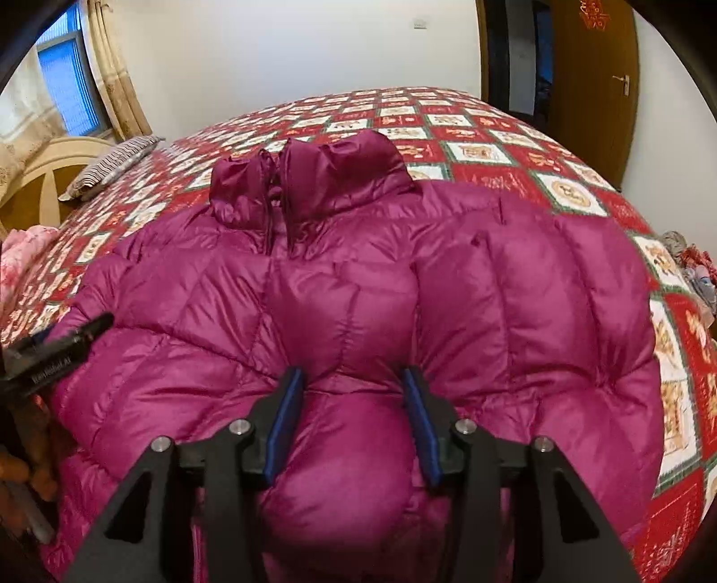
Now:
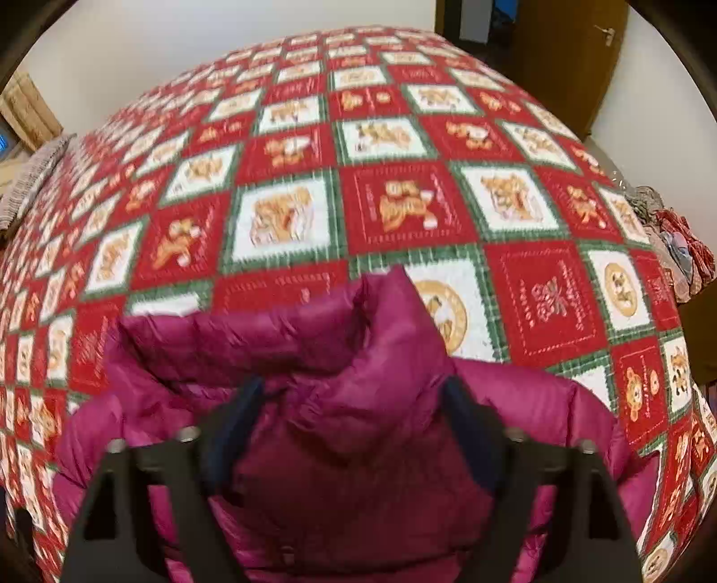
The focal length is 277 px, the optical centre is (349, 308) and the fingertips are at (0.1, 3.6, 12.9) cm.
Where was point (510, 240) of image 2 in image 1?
[470, 163]
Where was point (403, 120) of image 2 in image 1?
[418, 128]
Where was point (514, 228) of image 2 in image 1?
[475, 160]
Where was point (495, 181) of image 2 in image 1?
[469, 147]
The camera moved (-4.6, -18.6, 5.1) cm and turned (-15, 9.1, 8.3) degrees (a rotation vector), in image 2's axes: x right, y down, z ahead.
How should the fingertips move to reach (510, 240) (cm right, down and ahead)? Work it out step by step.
In image 1: (470, 163)
Lens distortion: too large to triangulate
Depth ≈ 16.3 cm
Right of the camera ≈ 11.0 cm
Down from the camera ≈ -4.7 cm
Offset = (right, down, depth) - fingertips = (11.0, -4.7, 16.3) - (0.1, 3.6, 12.9) = (10.9, -8.3, 3.4) cm
Would the fingertips close on that exact spot? no
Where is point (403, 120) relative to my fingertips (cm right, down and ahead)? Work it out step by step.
In image 1: (418, 128)
Lens distortion: too large to triangulate
Depth ≈ 22.7 cm
Right of the camera ≈ 5.4 cm
Down from the camera ≈ -18.8 cm
Offset = (right, down, depth) - fingertips = (5.4, -18.8, 22.7) - (0.1, 3.6, 12.9) = (5.3, -22.4, 9.8) cm
Would the fingertips close on that exact spot? no
